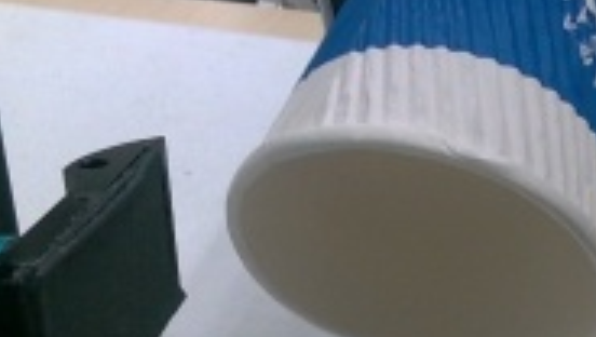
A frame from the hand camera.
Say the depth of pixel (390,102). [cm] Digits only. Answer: 10.2
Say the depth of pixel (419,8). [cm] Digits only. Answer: 12.0
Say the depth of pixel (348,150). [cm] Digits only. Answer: 9.9
